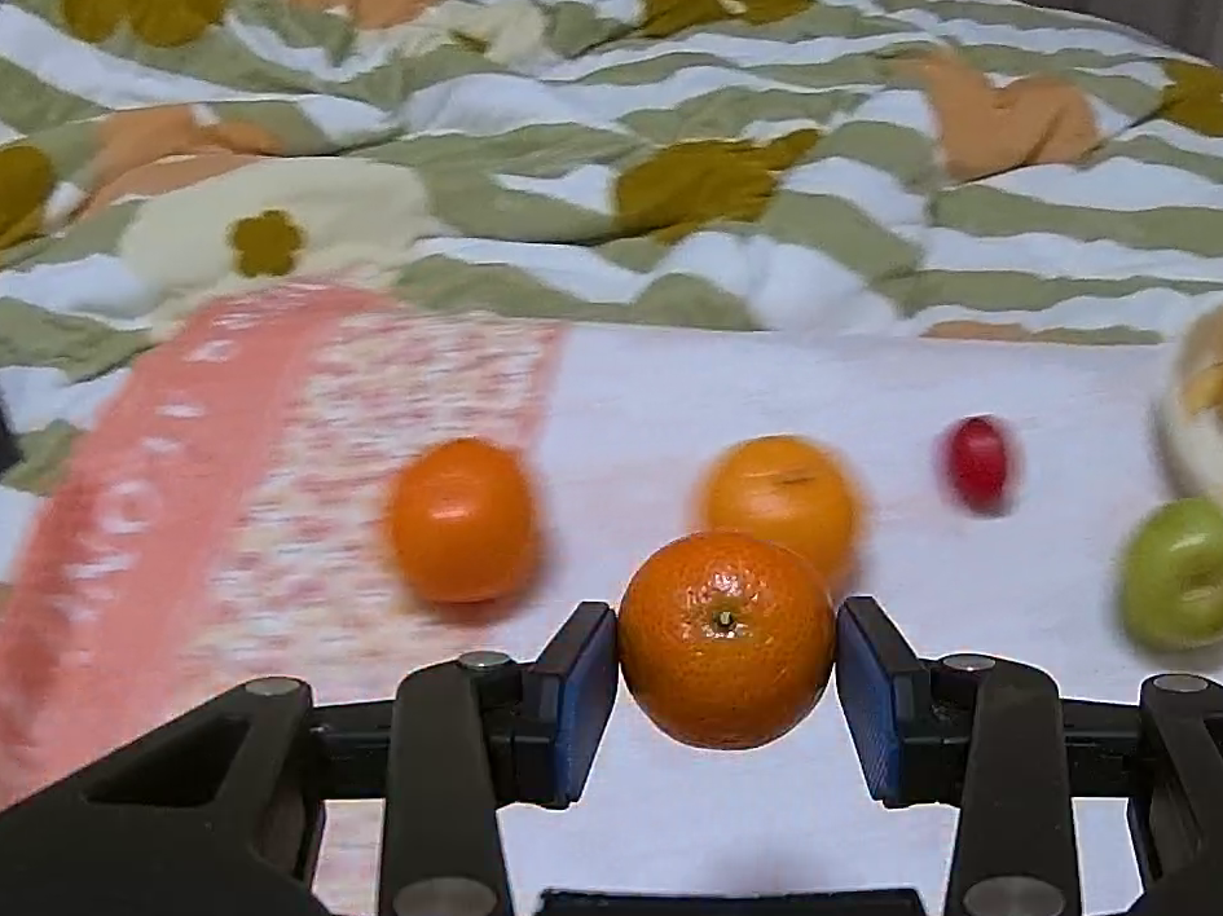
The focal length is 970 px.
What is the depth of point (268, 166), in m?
0.78
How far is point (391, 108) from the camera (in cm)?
93.3
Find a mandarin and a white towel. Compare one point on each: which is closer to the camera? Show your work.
Mandarin: pixel (727, 638), depth ≈ 13.6 cm
White towel: pixel (1057, 437), depth ≈ 39.7 cm
Compare the depths: 13.6 < 39.7
Closer to the camera: mandarin
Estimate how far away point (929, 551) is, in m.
0.35
